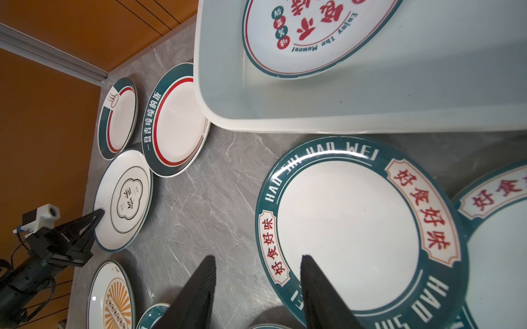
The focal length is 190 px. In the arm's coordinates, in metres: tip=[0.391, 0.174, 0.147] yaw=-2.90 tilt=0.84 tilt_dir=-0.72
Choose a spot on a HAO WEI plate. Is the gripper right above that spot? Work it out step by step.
HAO WEI plate: at (350, 233)
Going straight down, the gripper lands at: (319, 227)
Error right in the image ≈ 0.031 m
Error up in the image ≈ -0.003 m
Image right, in the arm's axes = (cos(yaw), sin(yaw)) = (cos(-2.90), sin(-2.90)) = (-0.971, -0.239)
Image up, in the arm's axes = (-sin(yaw), cos(yaw)) = (0.239, -0.971)
Move = error right × image right + error up × image up = 0.031 × (-0.971, -0.239) + (-0.003) × (0.239, -0.971) = (-0.031, -0.004) m
Goal = tip + move = (0.391, 0.174) + (-0.031, -0.004) = (0.360, 0.170) m
Distance to move = √((-0.031)² + (-0.004)²) = 0.031 m
Lined up (within 0.02 m)? 0.031 ≥ 0.02, so no
